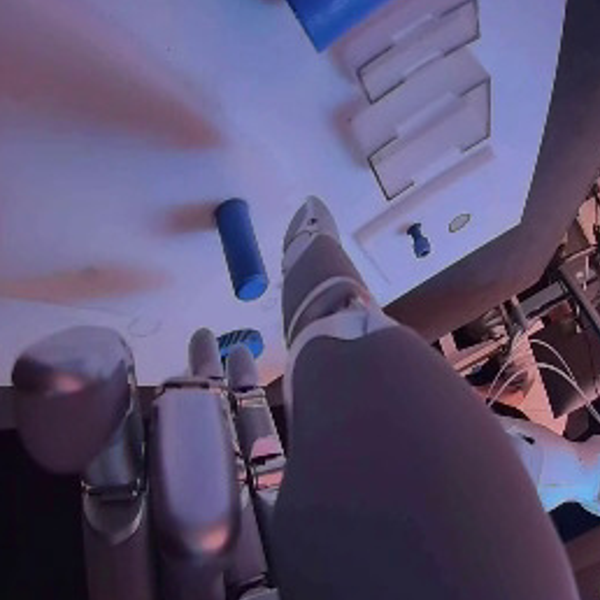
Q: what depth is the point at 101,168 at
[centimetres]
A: 11.8 centimetres
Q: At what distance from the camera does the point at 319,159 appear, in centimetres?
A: 16.5 centimetres
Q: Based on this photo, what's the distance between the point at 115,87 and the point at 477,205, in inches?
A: 10.3 inches
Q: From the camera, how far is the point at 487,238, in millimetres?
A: 322 millimetres
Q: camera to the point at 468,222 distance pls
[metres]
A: 0.263 metres
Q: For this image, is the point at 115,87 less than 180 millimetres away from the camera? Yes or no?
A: Yes
